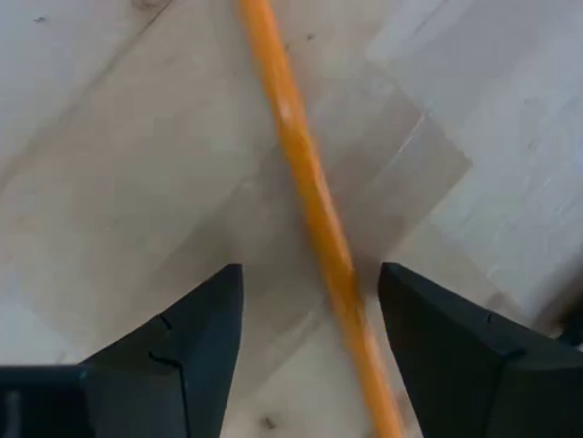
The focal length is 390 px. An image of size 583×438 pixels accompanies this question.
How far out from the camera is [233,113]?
10.4 centimetres

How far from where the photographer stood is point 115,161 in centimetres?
10.5

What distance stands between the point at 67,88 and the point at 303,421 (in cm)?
11.2

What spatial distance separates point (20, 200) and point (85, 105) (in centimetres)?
3.2

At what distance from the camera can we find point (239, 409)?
0.113 metres

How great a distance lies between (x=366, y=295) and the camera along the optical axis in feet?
0.363

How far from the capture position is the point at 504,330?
7.0cm

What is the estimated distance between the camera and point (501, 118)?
0.348ft

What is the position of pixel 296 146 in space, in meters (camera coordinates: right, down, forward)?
(0.001, -0.019, 0.103)

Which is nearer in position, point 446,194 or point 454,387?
point 454,387

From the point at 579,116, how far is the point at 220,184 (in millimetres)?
98

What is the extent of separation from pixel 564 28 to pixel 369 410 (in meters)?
0.116

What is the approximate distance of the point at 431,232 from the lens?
0.358ft

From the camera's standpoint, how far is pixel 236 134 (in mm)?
105

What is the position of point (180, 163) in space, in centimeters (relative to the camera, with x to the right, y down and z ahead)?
(-3.0, -1.5, 10.5)

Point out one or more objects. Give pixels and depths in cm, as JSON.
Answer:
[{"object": "orange pencil", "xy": [304, 170], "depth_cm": 10.3}]

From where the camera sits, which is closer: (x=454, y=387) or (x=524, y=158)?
(x=454, y=387)
